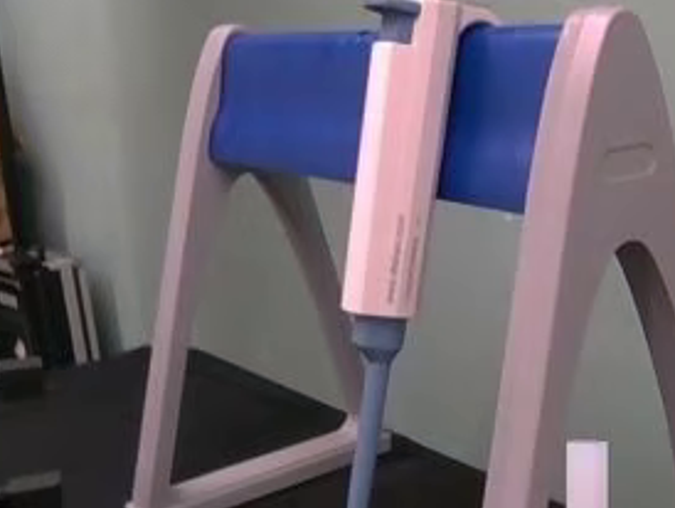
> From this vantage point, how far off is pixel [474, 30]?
Somewhere near 37.0 centimetres.
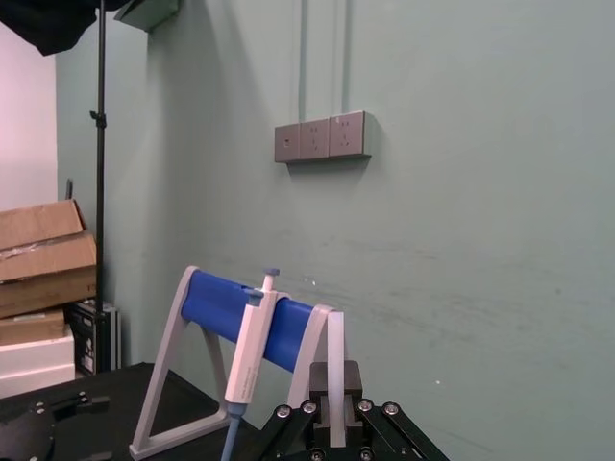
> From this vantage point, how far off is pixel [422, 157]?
Somewhere near 71.0 centimetres.
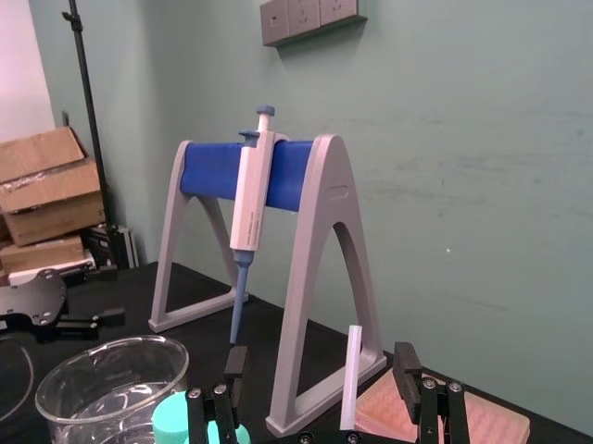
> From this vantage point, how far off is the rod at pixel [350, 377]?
Somewhere near 18.8 centimetres.
